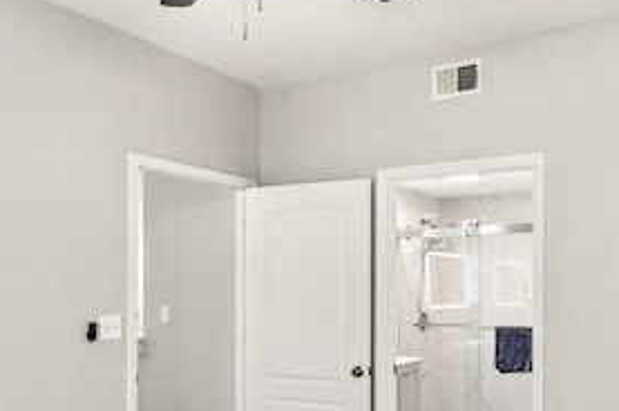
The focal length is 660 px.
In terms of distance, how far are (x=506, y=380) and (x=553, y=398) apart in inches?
111

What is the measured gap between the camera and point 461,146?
12.0ft

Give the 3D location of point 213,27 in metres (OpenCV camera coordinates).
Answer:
(-0.47, -0.89, 3.57)

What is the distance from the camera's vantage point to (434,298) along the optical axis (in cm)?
625

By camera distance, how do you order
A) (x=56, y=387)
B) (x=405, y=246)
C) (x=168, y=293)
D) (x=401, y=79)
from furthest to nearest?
(x=405, y=246), (x=168, y=293), (x=401, y=79), (x=56, y=387)

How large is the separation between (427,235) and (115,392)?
134 inches

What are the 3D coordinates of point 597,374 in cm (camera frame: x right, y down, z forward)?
(141, 82, 304)

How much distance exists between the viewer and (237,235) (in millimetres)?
4331

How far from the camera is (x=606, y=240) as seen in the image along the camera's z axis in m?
3.11

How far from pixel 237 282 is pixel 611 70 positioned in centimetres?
250

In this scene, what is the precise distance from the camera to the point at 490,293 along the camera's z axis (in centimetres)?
601

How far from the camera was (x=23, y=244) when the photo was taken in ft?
10.1

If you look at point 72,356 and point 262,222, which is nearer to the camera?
point 72,356

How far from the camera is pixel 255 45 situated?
379 centimetres

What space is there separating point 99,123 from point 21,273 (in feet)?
2.82

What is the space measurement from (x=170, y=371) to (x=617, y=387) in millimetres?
3004

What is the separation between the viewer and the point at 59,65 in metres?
3.33

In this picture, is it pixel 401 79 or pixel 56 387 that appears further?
pixel 401 79

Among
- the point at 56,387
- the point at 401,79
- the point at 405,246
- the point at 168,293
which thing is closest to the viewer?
the point at 56,387

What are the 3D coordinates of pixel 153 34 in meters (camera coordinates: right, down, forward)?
(-0.80, -0.87, 3.69)

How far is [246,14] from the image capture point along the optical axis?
3380 mm

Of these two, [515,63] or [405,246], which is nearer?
[515,63]

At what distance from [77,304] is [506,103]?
2410 millimetres
